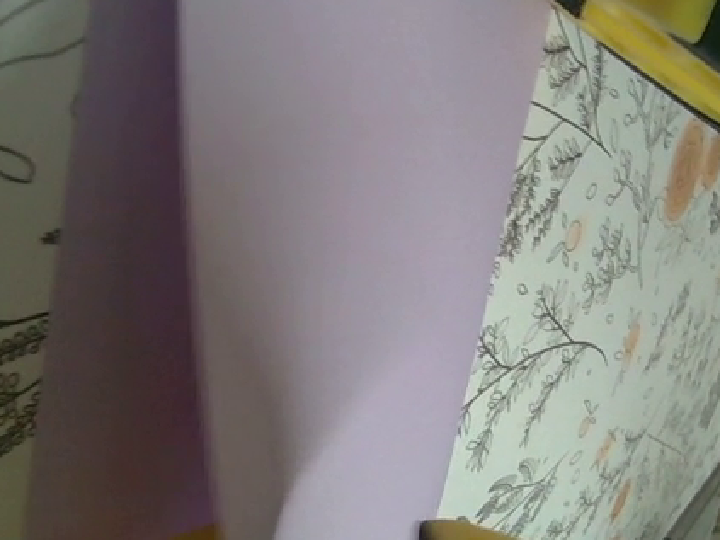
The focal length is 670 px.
point column 121, row 397 camera distance: 8.4 centimeters
point column 577, row 138 distance from lens: 17.2 centimeters
point column 659, row 172 camera range: 23.2 centimeters
range to point column 411, row 79: 10.8 centimeters
